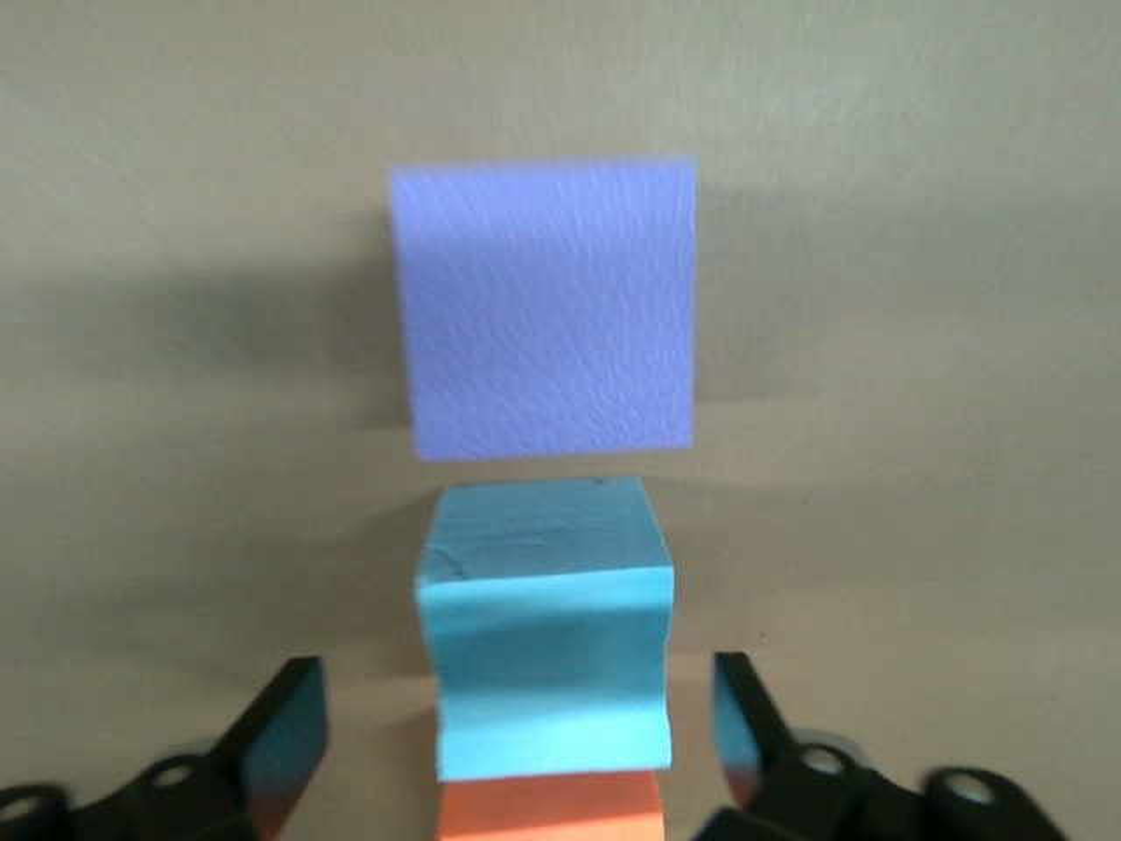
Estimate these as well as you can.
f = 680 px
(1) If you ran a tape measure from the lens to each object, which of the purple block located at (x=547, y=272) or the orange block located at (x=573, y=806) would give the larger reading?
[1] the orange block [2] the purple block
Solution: 1
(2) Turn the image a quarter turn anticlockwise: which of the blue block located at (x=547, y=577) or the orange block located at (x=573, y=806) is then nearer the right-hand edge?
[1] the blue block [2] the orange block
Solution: 2
